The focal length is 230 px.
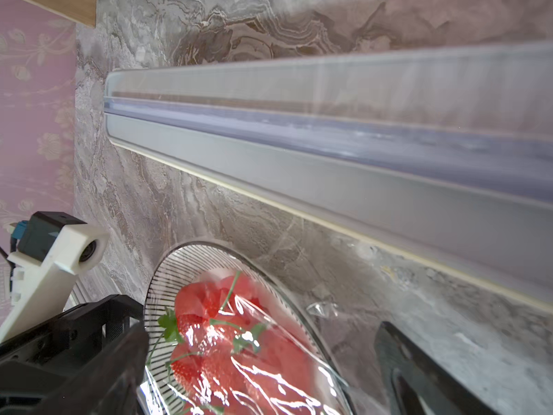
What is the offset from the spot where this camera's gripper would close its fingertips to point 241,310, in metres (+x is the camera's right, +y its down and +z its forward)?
(-0.015, 0.011, 0.051)

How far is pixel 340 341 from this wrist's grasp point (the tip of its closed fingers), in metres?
0.072

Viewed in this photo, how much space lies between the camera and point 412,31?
0.371ft

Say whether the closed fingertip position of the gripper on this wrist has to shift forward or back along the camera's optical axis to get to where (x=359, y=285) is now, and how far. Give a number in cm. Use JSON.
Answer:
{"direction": "forward", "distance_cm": 4.1}

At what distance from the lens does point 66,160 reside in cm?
46.1

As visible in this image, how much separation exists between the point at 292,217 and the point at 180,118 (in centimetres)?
8.8

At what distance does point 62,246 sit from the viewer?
161mm

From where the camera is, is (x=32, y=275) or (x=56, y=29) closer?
(x=32, y=275)

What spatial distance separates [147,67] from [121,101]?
127 millimetres

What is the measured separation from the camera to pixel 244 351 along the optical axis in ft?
0.462

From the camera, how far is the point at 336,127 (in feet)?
0.233

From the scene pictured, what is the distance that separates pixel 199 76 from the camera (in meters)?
0.109

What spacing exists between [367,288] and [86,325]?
0.231m

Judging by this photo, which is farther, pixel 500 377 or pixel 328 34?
pixel 328 34

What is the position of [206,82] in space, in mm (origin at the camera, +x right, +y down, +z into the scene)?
(-33, -55, 106)

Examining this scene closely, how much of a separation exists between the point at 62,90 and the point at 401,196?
612 mm

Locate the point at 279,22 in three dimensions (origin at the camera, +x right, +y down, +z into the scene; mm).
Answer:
(1, -113, 151)

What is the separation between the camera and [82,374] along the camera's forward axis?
6.1cm

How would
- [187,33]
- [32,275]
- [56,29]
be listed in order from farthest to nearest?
[56,29] > [187,33] > [32,275]

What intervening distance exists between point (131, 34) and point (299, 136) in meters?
0.310

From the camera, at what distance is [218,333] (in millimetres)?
154

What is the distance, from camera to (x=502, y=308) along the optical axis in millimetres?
104

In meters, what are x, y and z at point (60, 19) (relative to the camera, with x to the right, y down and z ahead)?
(-0.391, -0.316, 0.385)

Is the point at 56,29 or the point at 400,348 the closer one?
the point at 400,348

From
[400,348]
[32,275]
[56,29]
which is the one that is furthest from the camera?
[56,29]

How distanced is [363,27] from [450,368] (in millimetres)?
162

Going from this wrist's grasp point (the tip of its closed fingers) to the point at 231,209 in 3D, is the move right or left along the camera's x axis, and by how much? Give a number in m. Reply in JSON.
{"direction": "left", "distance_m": 0.031}
